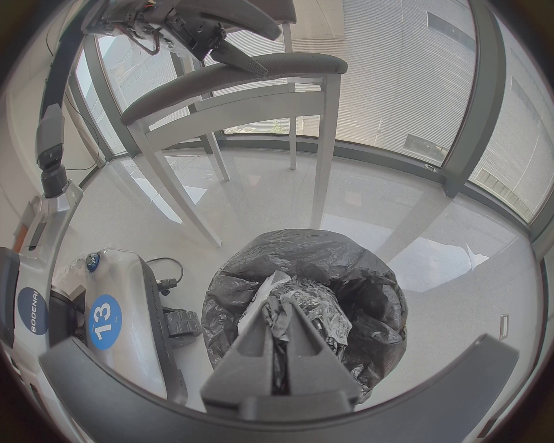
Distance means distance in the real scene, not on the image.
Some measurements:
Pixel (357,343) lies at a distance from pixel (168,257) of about 61.1 cm.
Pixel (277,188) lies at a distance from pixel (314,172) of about 20.0 cm.
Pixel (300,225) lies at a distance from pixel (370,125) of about 65.1 cm.
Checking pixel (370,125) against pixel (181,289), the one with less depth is pixel (181,289).
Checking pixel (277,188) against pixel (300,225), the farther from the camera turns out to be pixel (277,188).
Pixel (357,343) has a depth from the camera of 12.8 cm.
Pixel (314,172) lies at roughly 67.4 cm from the camera.
